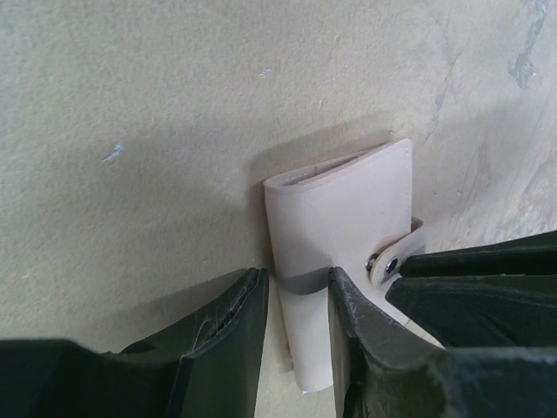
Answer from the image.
Compute the depth of the spot at pixel (553,196) in camera coordinates.
A. 12 inches
B. 26 inches
C. 5 inches
D. 3 inches
Answer:
A
Is the spot at pixel (247,72) less than 3 inches out from the lens?
A. Yes
B. No
Answer:
B
So how far away from us is the spot at pixel (551,220) in this picture?
A. 21 inches
B. 13 inches
C. 36 inches
Answer:
B
